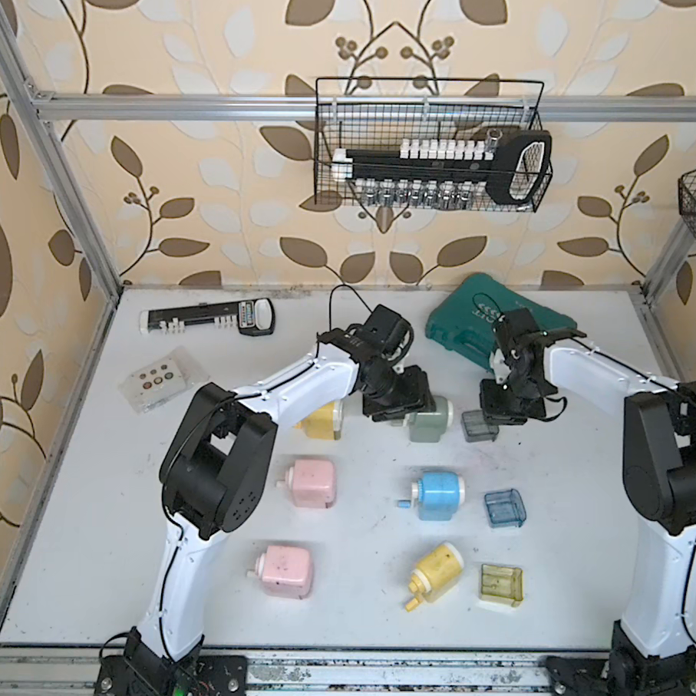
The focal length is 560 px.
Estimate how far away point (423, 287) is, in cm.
126.1
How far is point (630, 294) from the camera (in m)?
1.227
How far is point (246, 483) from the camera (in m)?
0.548
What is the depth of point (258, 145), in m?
1.002
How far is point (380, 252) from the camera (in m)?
1.188
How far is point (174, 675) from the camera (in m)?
0.652
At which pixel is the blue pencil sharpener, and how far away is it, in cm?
(435, 495), 85.0 cm
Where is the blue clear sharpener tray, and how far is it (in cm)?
(506, 509), 92.0 cm
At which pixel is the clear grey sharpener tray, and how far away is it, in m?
(476, 431), 1.000 m
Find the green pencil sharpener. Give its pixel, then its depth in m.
(426, 427), 0.956 m
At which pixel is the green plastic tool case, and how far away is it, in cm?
(479, 314), 111.3 cm
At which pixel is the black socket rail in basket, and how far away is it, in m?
(512, 166), 0.847 m
